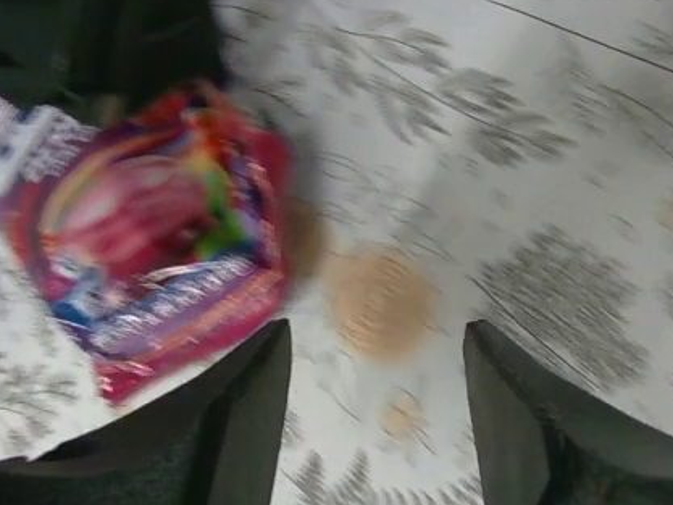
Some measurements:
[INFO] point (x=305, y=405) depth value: 23.7 centimetres
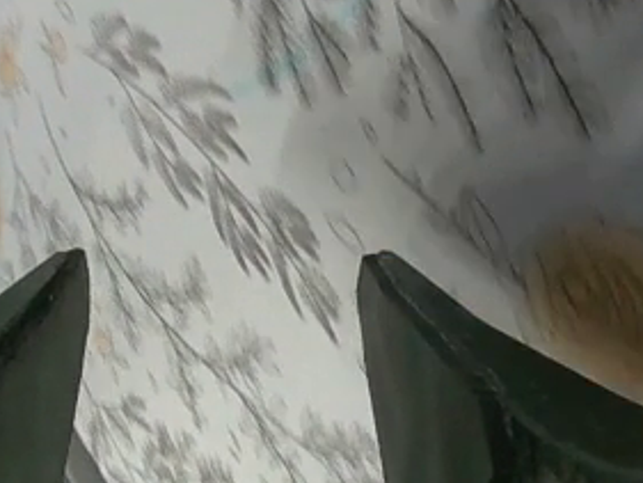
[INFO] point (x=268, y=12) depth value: 17.3 centimetres
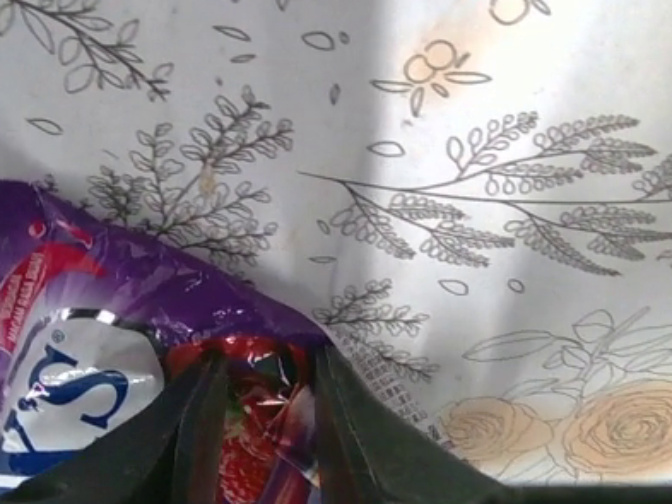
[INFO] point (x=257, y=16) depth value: 10.7 centimetres
